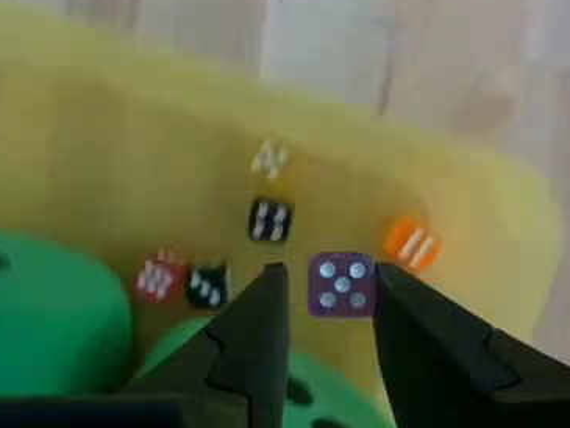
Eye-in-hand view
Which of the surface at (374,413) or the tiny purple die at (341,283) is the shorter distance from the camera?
The tiny purple die at (341,283).

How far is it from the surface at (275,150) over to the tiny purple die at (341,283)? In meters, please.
Approx. 0.084 m.

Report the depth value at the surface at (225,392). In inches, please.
Approx. 2.3 in.

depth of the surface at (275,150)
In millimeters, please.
Approx. 180 mm.

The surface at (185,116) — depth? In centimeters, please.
Approx. 18.0 cm.

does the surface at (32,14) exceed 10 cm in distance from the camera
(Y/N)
Y.

